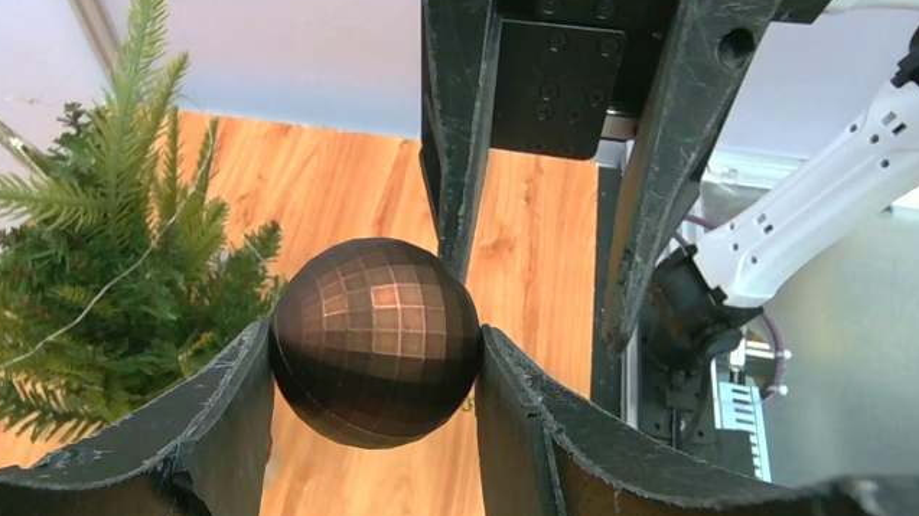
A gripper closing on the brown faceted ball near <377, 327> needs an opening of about 0.04 meters.
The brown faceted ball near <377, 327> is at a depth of 0.12 meters.
